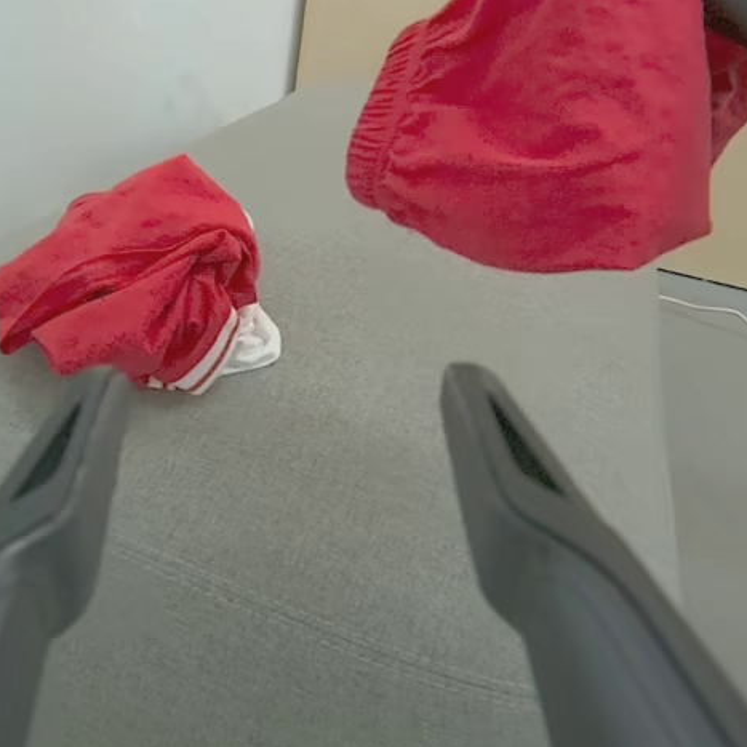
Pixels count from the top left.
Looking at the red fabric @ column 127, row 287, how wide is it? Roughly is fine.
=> Best guess: 13 cm.
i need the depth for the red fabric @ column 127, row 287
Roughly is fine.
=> Around 42 cm.
